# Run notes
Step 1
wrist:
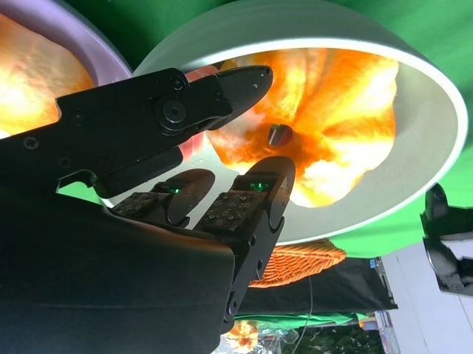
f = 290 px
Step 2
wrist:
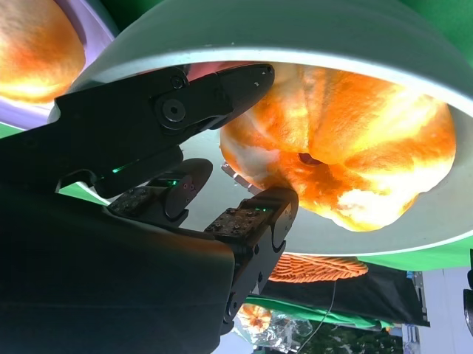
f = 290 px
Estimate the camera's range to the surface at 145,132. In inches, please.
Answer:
2.9 inches.
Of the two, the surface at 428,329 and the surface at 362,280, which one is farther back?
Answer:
The surface at 428,329.
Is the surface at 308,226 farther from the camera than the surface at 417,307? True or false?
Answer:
False.
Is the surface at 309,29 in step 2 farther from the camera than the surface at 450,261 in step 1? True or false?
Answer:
False.
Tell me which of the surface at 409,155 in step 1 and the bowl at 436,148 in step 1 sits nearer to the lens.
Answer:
The bowl at 436,148 in step 1.
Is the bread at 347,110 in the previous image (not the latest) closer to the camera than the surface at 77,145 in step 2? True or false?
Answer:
False.
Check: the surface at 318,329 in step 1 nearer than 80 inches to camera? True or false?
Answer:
False.
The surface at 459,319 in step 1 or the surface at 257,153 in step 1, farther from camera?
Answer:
The surface at 459,319 in step 1.
